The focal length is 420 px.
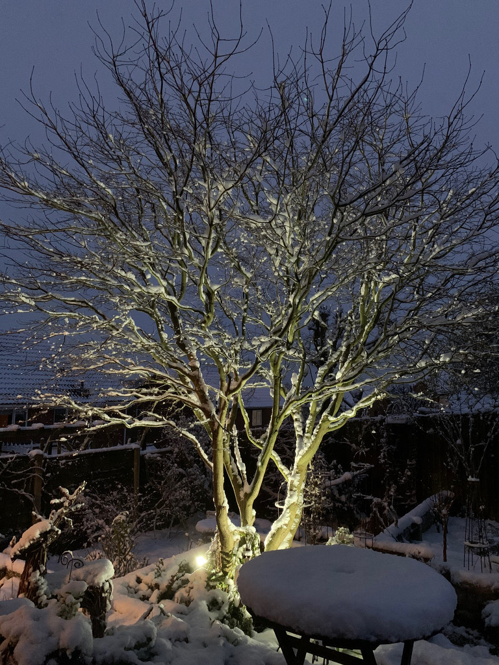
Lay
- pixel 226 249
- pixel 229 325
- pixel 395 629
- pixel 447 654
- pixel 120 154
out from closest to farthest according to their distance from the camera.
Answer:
pixel 395 629 < pixel 447 654 < pixel 120 154 < pixel 226 249 < pixel 229 325

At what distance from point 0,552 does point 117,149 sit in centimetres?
645

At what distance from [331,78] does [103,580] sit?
489cm

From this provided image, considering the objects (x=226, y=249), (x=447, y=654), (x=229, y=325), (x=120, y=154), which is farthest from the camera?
(x=229, y=325)

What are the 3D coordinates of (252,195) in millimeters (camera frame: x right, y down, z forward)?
(41, -1911, 5809)

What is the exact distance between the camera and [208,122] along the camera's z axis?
3.96 metres

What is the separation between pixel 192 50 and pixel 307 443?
4.86 meters

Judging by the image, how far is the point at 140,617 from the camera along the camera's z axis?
4441mm

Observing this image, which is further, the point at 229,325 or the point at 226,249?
the point at 229,325

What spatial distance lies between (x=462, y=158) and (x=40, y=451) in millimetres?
8122

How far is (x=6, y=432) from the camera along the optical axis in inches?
303

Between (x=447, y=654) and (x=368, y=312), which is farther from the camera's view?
(x=368, y=312)

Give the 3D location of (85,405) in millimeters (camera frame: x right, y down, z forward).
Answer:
(-2359, 1051, 5977)

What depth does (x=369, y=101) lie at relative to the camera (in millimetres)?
4000

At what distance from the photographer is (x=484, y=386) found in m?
9.23

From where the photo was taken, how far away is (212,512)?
1001 cm

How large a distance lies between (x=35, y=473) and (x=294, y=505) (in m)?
4.88

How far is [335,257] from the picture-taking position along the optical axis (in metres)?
5.34

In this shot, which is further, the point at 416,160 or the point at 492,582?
the point at 492,582

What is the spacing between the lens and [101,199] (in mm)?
4312

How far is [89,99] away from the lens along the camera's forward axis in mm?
4336

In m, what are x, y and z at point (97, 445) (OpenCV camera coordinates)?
(-5.10, 3.81, 13.98)

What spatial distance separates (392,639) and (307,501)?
6.31 metres
